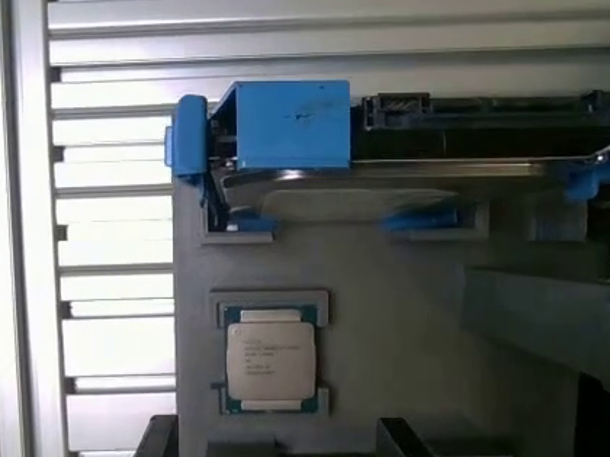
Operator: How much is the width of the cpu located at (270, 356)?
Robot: Around 4.2 cm across.
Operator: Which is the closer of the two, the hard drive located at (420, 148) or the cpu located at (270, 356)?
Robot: The hard drive.
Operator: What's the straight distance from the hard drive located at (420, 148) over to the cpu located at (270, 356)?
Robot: Approximately 15.7 cm.
